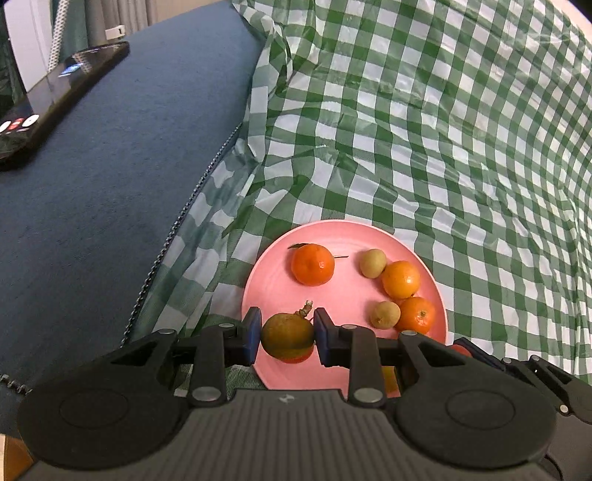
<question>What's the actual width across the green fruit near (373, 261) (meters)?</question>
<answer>0.026 m</answer>
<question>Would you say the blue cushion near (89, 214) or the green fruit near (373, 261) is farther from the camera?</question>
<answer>The green fruit</answer>
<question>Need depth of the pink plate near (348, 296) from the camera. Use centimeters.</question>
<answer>25.9 cm</answer>
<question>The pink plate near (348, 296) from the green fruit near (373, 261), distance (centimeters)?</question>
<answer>4.3 cm</answer>
